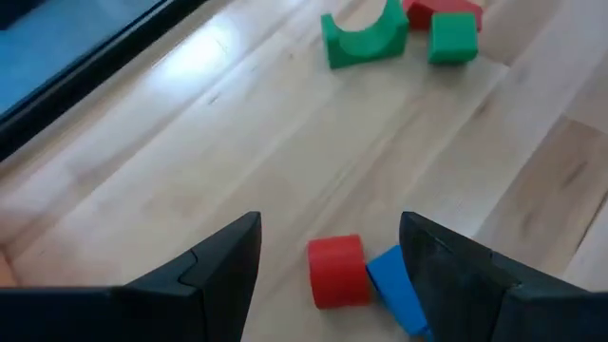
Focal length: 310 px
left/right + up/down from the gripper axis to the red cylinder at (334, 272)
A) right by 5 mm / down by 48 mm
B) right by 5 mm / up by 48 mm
A) right by 5 mm / down by 48 mm
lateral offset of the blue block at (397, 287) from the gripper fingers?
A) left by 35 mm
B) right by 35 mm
B) right by 35 mm
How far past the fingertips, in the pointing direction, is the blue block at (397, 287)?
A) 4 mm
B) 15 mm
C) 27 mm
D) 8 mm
C) 27 mm
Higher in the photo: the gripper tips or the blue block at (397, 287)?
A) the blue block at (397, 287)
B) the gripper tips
B) the gripper tips
